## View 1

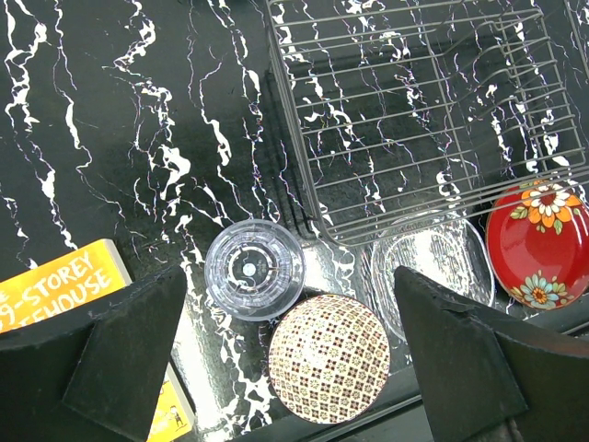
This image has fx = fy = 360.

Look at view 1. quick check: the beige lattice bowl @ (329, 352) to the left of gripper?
No
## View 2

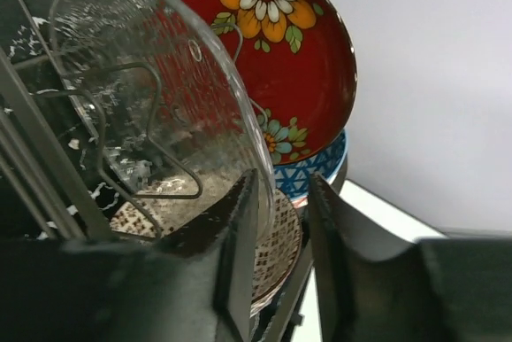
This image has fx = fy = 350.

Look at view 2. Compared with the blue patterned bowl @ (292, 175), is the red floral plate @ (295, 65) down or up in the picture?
Up
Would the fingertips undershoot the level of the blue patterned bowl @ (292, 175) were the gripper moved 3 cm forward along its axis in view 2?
Yes
